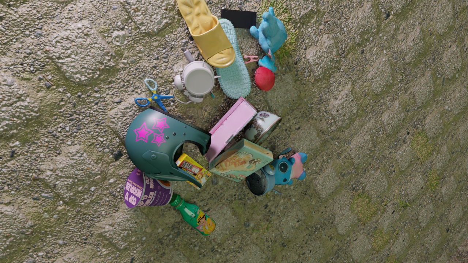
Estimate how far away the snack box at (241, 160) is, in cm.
120.7
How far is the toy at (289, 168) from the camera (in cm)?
136.2
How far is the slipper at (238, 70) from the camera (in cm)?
113.5
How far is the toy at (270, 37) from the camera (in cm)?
114.5
